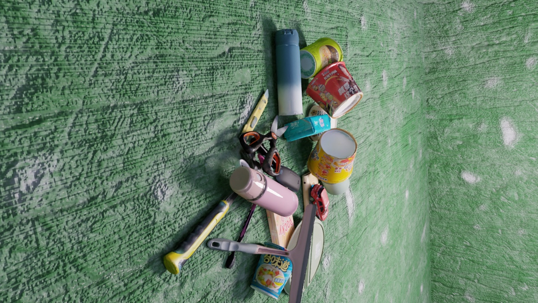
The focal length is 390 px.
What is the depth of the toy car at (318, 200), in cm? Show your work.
Edge pixels: (314, 184), (324, 219)
Actual span across the view ~ 10.9 cm
Apparent span = sqrt((324 - 314)**2 + (219 - 184)**2) = 36 px
Depth = focal length * actual span / apparent span = 390 * 10.9 / 36 = 118.1 cm
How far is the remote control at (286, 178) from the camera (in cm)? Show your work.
Edge pixels: (275, 176), (298, 190)
Actual span across the view ~ 7.4 cm
Apparent span = sqrt((298 - 275)**2 + (190 - 176)**2) = 27 px
Depth = focal length * actual span / apparent span = 390 * 7.4 / 27 = 106.9 cm
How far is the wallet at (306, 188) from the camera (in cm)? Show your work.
Edge pixels: (304, 174), (305, 208)
Actual span across the view ~ 10.1 cm
Apparent span = sqrt((305 - 304)**2 + (208 - 174)**2) = 34 px
Depth = focal length * actual span / apparent span = 390 * 10.1 / 34 = 115.9 cm
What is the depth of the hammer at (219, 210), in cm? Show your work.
Edge pixels: (253, 161), (167, 270)
Actual span across the view ~ 28.6 cm
Apparent span = sqrt((253 - 167)**2 + (270 - 161)**2) = 139 px
Depth = focal length * actual span / apparent span = 390 * 28.6 / 139 = 80.2 cm
